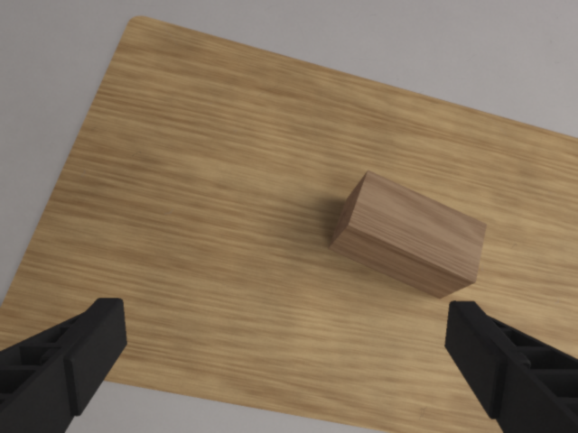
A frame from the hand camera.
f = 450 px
From the look of it, the block at (409, 236) is 29.0 centimeters from the camera.
Along the camera's viewing axis, point (241, 342) is 28.6 centimeters out.
A straight line from point (70, 23) to the block at (409, 236) would be 31.4 centimeters long.
Point (70, 23) has a depth from the camera of 36.0 centimeters.
Relative to the camera, point (502, 198) sits at a depth of 37.8 centimeters.
From the viewpoint of this photo, point (190, 418) is 26.4 centimeters away.
